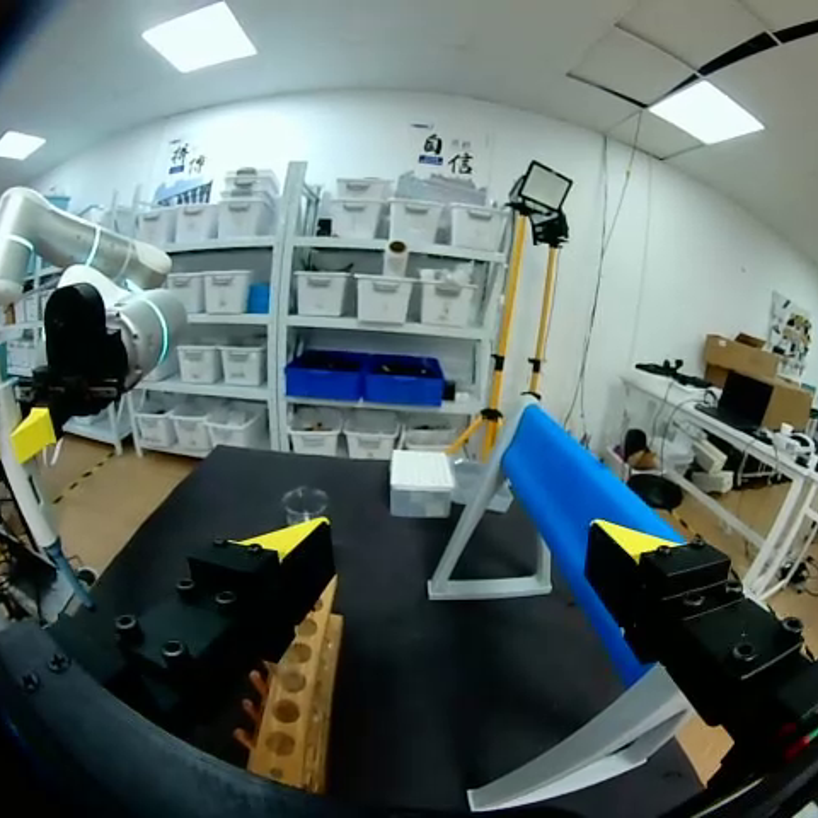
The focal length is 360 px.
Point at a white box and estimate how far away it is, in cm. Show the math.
Pixel: (423, 483)
Endpoints: (391, 483), (455, 483)
Size in pixels = 455 − 391 = 64 px
Real size ≈ 10.5 cm
Depth = focal length × real size / size in pixels = 360 × 10.5 / 64 = 59.1 cm
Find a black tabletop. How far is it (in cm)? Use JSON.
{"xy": [389, 667], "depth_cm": 29.6}
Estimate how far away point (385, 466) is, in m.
0.737
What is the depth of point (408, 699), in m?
0.259
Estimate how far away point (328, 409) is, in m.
2.127
